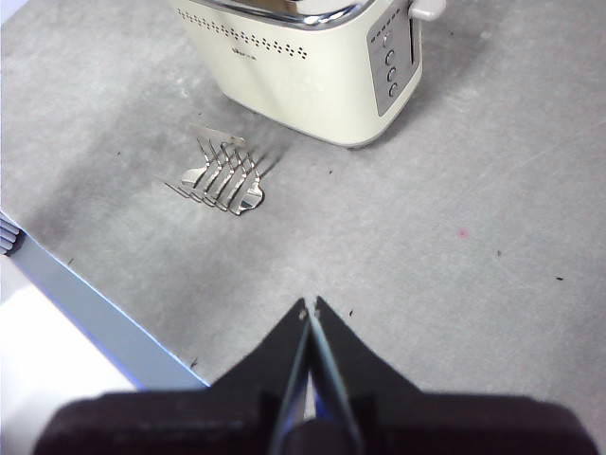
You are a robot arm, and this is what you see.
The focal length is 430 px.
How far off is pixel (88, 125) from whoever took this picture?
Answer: 24.2 inches.
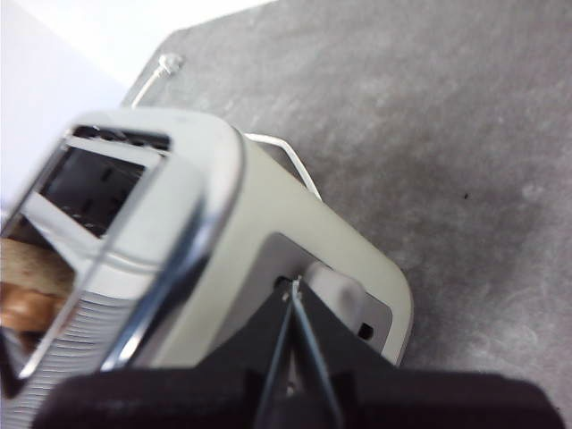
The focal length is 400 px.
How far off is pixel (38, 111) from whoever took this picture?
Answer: 45.4 inches.
